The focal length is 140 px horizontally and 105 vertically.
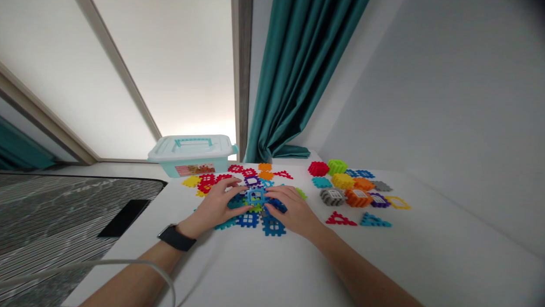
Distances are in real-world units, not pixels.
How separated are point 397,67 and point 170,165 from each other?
1.217 metres

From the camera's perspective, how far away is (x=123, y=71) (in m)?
0.710

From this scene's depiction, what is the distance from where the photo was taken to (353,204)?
1.407 feet

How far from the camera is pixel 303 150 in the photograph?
120.1 centimetres

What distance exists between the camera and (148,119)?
98.2 cm

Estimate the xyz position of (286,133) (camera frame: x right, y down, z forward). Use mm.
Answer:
(94, -188, 960)

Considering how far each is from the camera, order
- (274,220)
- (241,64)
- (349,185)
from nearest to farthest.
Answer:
(274,220), (349,185), (241,64)

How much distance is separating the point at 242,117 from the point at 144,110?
77.1 centimetres

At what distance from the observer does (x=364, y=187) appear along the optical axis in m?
0.485

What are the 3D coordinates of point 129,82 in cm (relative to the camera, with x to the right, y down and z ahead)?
(-92.1, -61.2, 75.5)

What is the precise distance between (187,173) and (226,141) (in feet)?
0.653

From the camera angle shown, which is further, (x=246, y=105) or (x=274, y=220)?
(x=246, y=105)

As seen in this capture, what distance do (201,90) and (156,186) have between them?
1.045m

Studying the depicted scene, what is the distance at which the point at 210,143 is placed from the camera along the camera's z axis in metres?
0.446

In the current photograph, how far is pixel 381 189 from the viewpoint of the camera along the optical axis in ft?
1.708

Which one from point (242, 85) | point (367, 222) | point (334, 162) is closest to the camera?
point (367, 222)

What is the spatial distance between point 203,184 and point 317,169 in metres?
0.403

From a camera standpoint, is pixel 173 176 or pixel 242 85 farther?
pixel 242 85

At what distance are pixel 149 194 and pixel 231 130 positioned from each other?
0.885 meters

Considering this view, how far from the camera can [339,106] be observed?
1.022 meters

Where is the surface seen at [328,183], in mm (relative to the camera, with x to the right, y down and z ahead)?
(186, 136, 495)

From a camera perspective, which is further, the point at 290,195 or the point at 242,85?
the point at 242,85

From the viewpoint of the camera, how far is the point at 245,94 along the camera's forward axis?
2.855 feet
